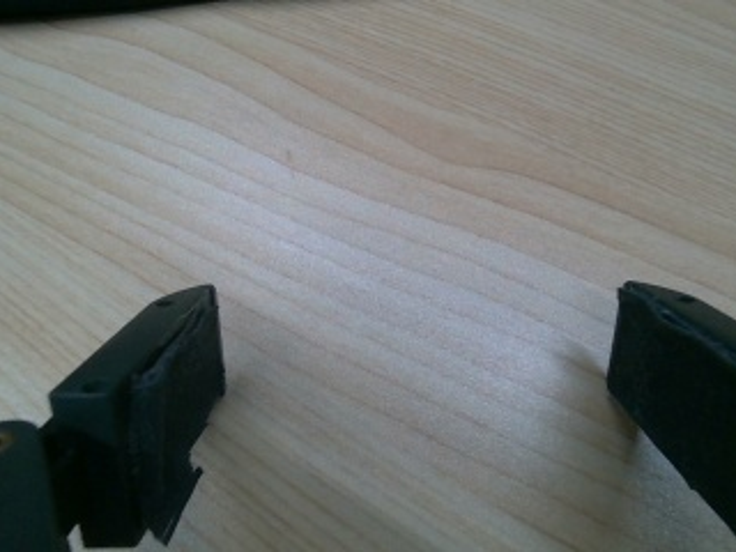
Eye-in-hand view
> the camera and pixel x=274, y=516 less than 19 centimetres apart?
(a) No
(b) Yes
(b) Yes
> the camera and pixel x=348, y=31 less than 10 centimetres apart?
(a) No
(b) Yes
(a) No
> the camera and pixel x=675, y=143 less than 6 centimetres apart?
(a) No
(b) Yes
(a) No
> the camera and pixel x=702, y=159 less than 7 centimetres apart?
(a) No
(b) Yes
(a) No
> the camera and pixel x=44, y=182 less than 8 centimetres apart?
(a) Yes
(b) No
(b) No
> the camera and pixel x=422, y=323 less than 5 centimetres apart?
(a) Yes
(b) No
(b) No
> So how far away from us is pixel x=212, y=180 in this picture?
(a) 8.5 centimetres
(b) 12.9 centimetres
(b) 12.9 centimetres
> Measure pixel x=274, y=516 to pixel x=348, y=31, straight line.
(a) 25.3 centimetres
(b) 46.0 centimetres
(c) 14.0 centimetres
(c) 14.0 centimetres
